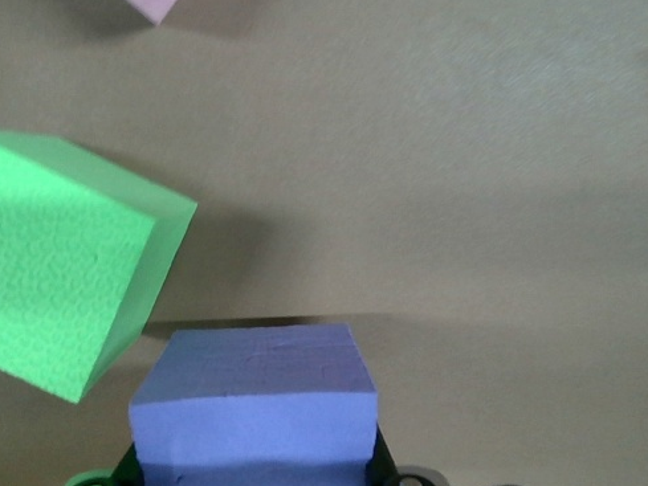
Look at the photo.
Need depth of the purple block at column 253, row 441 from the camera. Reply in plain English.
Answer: Approximately 12.3 centimeters.
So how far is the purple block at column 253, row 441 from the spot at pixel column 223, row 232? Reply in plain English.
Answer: Estimated: 9.5 centimeters.
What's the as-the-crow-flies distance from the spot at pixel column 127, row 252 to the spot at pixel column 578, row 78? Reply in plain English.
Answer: They're about 17.2 centimeters apart.
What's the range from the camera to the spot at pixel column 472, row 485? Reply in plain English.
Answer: The camera is 22.0 centimeters from the spot at pixel column 472, row 485.
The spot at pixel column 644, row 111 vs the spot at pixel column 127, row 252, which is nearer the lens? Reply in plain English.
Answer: The spot at pixel column 127, row 252 is closer to the camera.
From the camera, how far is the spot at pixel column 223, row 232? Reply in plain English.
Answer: I'd estimate 19.9 centimeters.
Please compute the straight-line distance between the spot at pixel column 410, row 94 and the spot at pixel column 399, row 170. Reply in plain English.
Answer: Somewhere around 2.8 centimeters.
